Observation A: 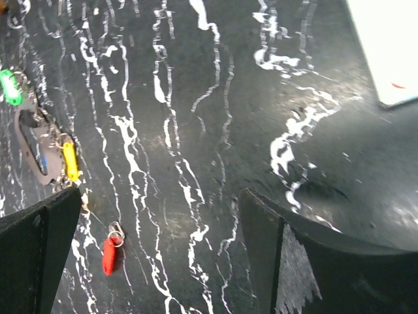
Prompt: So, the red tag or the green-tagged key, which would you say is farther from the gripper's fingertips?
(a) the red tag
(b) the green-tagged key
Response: b

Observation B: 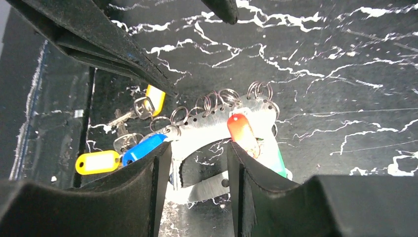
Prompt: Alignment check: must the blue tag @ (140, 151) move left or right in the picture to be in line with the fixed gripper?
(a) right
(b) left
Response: a

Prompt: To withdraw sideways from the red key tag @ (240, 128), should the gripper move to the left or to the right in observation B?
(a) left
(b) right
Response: a

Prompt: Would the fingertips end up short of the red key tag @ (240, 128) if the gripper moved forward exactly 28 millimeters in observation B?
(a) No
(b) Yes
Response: b

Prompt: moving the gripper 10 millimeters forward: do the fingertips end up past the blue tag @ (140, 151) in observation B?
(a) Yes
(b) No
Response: b

